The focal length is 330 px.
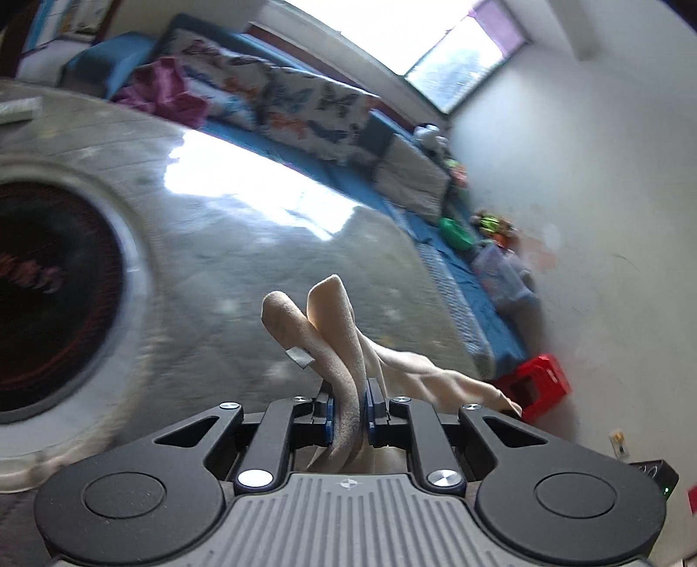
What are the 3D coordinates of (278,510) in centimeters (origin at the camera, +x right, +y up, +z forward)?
(-1.4, -4.0, 5.3)

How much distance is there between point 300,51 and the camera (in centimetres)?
157.1

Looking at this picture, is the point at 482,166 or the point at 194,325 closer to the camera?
the point at 194,325

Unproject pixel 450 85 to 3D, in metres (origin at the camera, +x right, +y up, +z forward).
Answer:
(0.928, 2.071, 2.390)

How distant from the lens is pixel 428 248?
5.678 ft

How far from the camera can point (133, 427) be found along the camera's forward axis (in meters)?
0.153

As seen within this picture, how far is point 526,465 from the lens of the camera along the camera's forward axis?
0.060m

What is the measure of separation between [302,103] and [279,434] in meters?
1.775

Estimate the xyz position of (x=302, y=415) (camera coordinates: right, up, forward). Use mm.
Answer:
(-16, -36, 104)

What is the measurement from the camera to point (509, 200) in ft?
6.985

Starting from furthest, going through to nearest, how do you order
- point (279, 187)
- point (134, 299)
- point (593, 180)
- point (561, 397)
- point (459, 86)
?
1. point (459, 86)
2. point (593, 180)
3. point (561, 397)
4. point (279, 187)
5. point (134, 299)

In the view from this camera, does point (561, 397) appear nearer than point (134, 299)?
No

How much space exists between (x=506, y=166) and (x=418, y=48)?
1.270 metres

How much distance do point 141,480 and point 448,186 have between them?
100.52 inches

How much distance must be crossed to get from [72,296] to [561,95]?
2.980 m

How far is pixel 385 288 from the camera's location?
0.469 meters

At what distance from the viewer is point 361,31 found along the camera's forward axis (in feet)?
6.069

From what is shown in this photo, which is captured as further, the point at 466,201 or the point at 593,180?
the point at 466,201

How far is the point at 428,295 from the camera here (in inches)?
21.60

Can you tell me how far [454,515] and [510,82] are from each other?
3261 millimetres

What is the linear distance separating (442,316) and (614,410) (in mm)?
1696

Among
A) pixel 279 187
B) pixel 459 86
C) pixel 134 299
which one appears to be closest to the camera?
pixel 134 299

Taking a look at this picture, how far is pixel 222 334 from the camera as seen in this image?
0.243 metres
